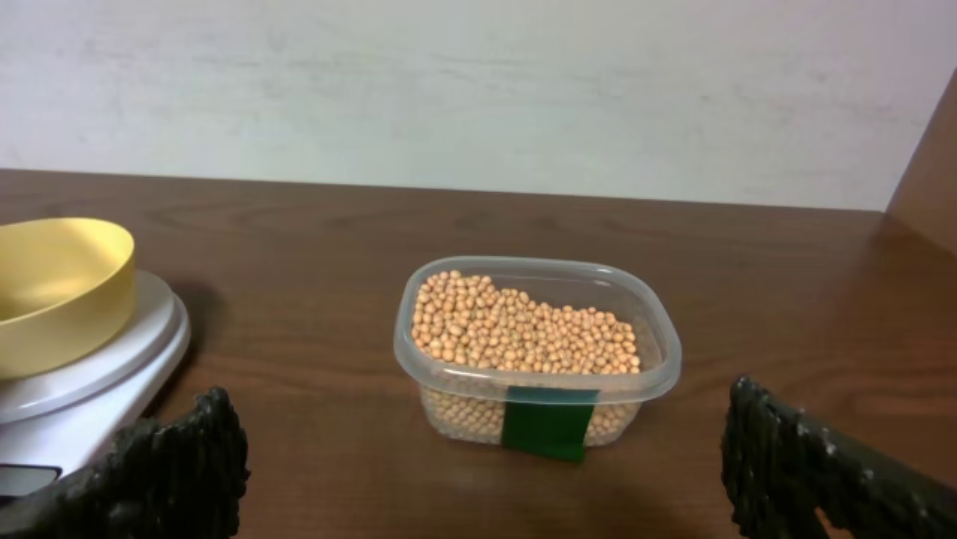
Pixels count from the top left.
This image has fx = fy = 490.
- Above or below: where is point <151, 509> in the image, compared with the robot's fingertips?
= below
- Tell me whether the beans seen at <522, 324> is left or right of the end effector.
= right
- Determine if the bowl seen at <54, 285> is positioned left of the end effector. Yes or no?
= yes
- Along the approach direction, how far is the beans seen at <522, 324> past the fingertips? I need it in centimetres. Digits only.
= 19.3
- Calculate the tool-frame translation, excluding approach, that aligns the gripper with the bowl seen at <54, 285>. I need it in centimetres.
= left by 28.4, down by 7.4
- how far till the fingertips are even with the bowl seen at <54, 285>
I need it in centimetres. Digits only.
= 21.5
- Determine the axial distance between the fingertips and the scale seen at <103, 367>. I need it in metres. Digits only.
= 0.153
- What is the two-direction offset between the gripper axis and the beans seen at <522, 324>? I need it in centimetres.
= right by 3.0, down by 8.9
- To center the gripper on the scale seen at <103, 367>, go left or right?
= left
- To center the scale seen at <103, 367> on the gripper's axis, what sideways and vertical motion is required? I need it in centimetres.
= left by 21.3, down by 9.6
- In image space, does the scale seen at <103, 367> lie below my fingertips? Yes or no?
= no
